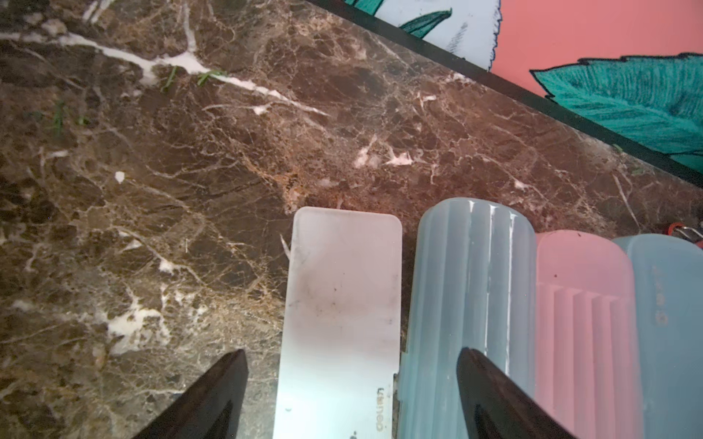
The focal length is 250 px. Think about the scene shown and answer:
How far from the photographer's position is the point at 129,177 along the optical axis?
15.3 centimetres

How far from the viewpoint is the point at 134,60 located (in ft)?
0.546

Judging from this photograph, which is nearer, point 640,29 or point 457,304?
point 457,304

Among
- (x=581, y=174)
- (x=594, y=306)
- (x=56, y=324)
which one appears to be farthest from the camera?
(x=581, y=174)

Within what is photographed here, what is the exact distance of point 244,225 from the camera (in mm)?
158

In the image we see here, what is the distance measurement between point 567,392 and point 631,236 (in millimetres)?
124

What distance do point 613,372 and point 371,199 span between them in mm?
187

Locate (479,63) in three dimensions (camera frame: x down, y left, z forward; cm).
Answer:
(-14.3, -12.5, 23.4)

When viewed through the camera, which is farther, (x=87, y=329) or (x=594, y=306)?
(x=594, y=306)

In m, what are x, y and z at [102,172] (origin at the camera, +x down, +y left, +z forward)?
(-0.031, 0.152, 0.152)

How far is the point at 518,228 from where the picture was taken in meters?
0.163

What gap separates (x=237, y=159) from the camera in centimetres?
16.5

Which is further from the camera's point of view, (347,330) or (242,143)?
(242,143)

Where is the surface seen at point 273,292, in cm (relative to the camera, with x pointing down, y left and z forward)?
(3.9, 4.7, 15.4)

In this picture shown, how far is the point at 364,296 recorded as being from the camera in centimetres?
14.5

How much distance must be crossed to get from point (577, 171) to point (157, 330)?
1.054 ft

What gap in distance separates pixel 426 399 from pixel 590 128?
0.273 meters

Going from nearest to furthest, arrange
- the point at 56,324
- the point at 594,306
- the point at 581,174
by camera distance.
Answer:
1. the point at 56,324
2. the point at 594,306
3. the point at 581,174

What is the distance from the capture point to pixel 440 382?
5.58 inches

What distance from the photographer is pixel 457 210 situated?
0.158 meters

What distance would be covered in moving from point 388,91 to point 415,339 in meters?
0.167

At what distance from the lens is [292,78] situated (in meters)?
0.181

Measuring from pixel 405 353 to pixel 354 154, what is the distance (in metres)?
0.128
